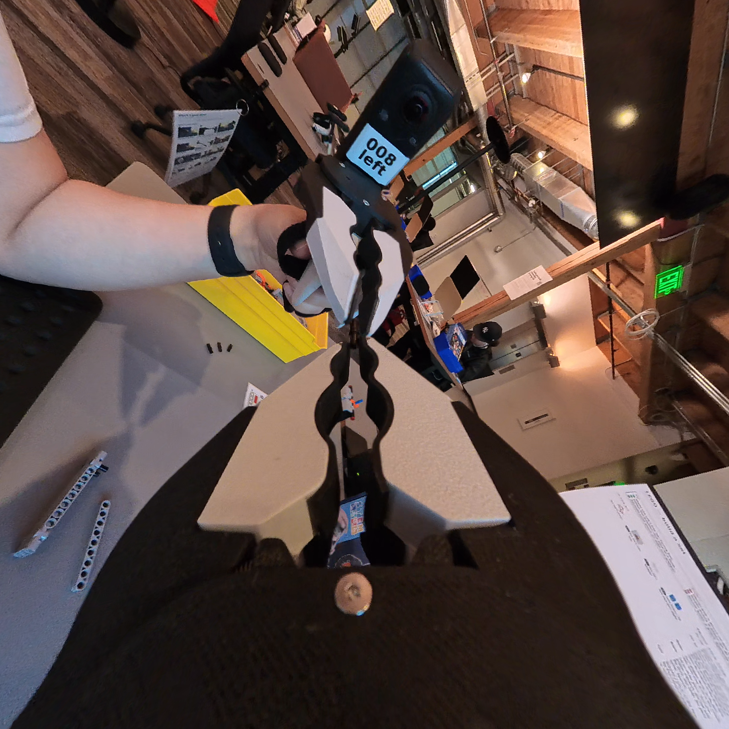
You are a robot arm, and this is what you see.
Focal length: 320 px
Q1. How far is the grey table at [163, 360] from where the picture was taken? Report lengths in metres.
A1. 0.427

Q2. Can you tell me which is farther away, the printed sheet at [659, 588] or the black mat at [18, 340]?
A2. printed sheet

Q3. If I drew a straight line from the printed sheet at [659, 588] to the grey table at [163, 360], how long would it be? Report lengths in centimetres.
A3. 75.3

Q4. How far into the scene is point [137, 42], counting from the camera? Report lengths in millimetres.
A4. 2010

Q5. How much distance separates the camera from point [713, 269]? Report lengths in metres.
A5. 3.537

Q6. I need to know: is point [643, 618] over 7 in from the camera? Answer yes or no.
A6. Yes.

